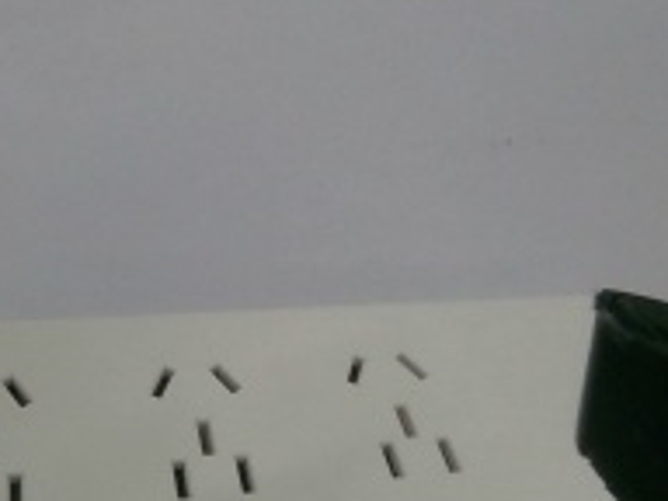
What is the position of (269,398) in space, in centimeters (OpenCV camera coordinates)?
(-1.4, 3.1, 16.0)

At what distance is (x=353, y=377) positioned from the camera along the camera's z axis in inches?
6.70

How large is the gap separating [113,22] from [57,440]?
218 millimetres

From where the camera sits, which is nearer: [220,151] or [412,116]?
[220,151]

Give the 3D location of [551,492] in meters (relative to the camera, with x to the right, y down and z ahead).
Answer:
(0.043, 0.049, 0.162)

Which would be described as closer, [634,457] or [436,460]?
[634,457]

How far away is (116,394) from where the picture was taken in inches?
5.88

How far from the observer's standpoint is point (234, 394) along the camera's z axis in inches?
6.20

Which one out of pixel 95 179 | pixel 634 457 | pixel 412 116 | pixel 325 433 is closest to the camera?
pixel 634 457

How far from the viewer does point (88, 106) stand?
0.855ft

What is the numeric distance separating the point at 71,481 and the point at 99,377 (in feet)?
0.082

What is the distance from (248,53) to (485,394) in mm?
189

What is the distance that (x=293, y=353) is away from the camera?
171 millimetres

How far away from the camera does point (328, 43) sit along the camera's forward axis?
0.334 meters

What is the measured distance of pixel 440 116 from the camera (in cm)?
31.0

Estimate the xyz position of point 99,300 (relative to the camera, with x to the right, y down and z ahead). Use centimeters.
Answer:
(-6.3, 1.4, 19.6)

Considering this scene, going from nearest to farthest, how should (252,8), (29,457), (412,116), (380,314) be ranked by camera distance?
(29,457)
(380,314)
(412,116)
(252,8)

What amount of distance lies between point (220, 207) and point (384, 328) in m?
0.079

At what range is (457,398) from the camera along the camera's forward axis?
17.4 centimetres

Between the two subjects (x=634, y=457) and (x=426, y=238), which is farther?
(x=426, y=238)

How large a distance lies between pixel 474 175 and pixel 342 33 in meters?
0.102

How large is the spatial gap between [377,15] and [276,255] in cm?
18.1

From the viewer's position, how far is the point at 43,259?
202 millimetres
